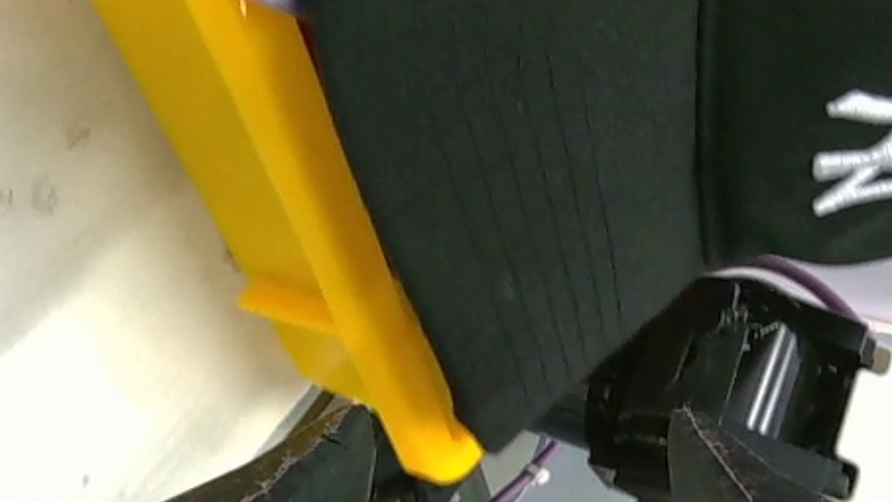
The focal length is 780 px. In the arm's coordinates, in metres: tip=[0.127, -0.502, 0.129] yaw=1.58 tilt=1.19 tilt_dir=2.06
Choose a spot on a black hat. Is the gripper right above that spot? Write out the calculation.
Black hat: pixel (615, 79)
Spot straight below the gripper: (137, 330)
Offset right in the image ≈ 0.032 m
Offset up in the image ≈ 0.061 m
Image right, in the arm's axes = (cos(yaw), sin(yaw)) = (cos(1.58), sin(1.58)) = (-0.009, 1.000)
Image up, in the arm's axes = (-sin(yaw), cos(yaw)) = (-1.000, -0.009)
Move = offset right * image right + offset up * image up = 0.032 * (-0.009, 1.000) + 0.061 * (-1.000, -0.009) = (-0.061, 0.031) m
New position = tip + move = (0.127, -0.502) + (-0.061, 0.031) = (0.066, -0.471) m
Length of the move = sqrt((-0.061)^2 + 0.031^2) = 0.068 m
Lined up (within 0.02 m)? 0.068 >= 0.02, so no
